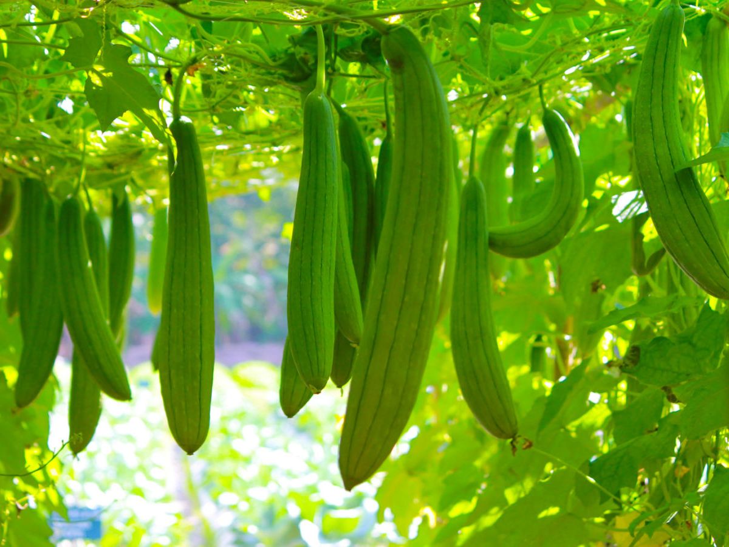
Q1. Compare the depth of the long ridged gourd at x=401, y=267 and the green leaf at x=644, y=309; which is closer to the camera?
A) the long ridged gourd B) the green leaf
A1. A

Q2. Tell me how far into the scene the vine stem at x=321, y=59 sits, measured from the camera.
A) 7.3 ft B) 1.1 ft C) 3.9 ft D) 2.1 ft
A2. C

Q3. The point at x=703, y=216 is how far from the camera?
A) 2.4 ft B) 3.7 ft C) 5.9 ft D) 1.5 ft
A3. B

